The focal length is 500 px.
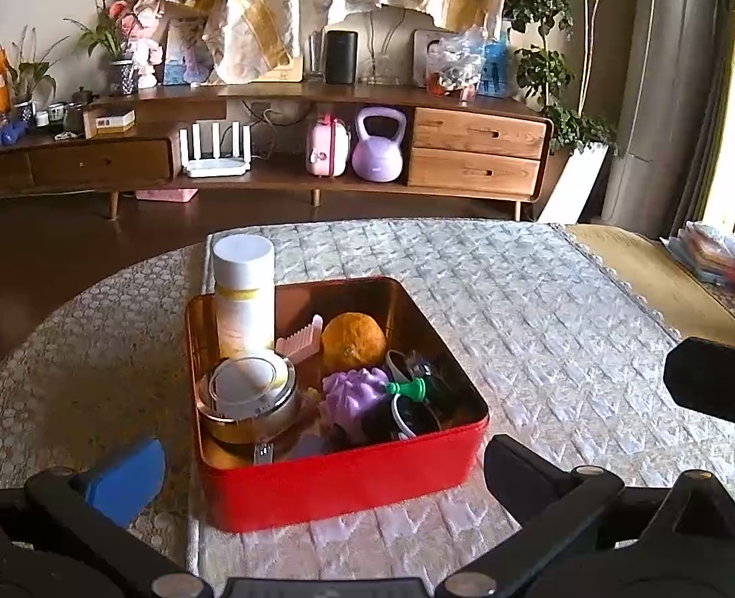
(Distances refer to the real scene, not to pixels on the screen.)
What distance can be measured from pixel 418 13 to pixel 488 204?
82.0 cm

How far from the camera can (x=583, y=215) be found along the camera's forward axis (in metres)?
2.014

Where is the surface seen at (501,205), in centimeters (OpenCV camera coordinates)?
(54.9, -38.1, 197.3)

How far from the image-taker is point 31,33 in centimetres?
150.7

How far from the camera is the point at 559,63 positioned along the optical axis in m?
1.672

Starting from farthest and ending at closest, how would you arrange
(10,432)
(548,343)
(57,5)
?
(57,5)
(548,343)
(10,432)

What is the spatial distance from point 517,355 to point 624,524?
0.386 metres

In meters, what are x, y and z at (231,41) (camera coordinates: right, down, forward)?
(-0.469, -0.937, 1.585)

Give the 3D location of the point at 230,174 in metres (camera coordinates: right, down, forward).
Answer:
(-0.491, -0.456, 1.730)

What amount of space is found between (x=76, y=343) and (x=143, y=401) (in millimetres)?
117

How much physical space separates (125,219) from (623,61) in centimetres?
209.0

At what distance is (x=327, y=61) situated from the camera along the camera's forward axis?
5.620ft

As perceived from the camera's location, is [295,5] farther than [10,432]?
Yes

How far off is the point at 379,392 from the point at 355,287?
0.406 feet

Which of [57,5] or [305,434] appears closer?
[305,434]

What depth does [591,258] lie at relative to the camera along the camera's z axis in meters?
0.657

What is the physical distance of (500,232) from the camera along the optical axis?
691mm

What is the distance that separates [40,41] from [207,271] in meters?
1.865

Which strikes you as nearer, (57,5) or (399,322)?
(399,322)

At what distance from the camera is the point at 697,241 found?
2.266 ft

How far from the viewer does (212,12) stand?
1.510 metres

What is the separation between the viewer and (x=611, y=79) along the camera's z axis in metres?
1.727

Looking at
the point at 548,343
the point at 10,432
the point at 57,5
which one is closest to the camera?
the point at 10,432
